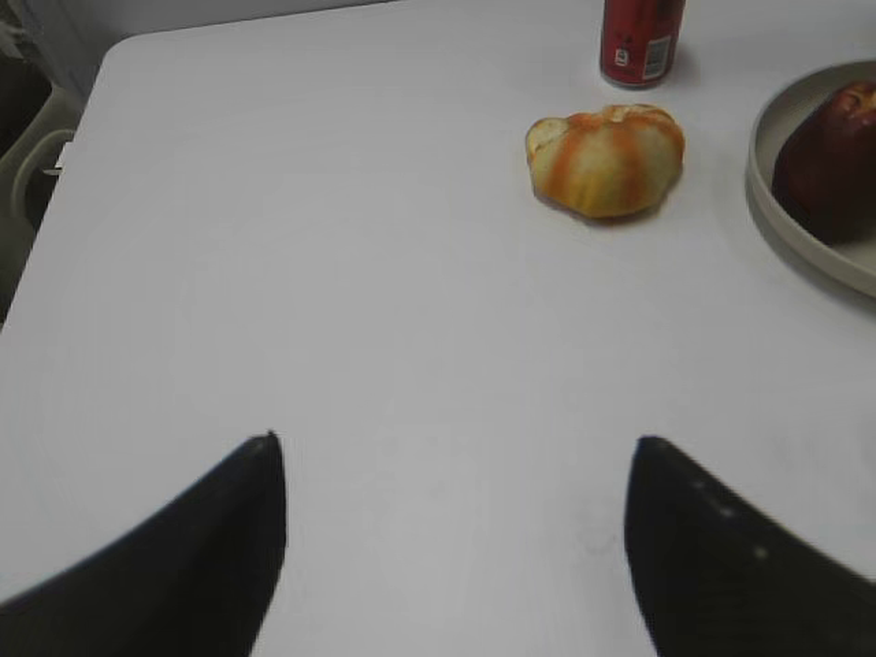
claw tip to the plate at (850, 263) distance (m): 0.32
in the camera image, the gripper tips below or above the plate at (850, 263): below
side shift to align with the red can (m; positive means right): +0.13
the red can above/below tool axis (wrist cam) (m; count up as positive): +0.08
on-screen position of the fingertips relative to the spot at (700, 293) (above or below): below
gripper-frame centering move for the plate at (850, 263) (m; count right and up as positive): +0.21, -0.03
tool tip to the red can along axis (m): 0.40
